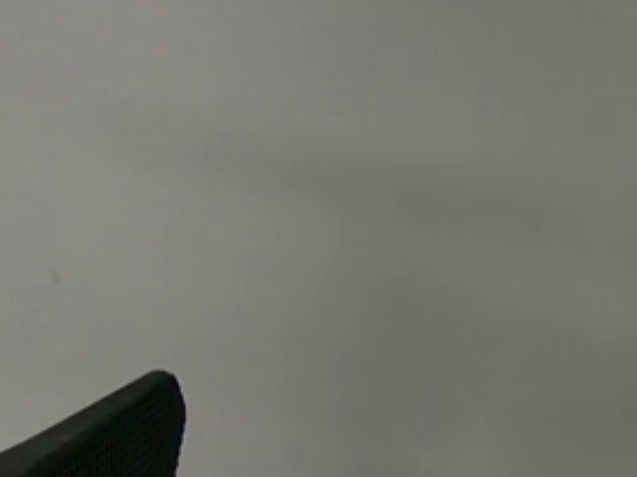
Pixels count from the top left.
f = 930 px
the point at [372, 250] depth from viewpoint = 0.239 metres
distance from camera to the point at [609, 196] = 0.209 metres
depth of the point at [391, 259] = 0.237 metres
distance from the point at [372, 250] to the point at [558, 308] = 0.050 metres
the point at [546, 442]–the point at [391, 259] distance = 0.061 metres
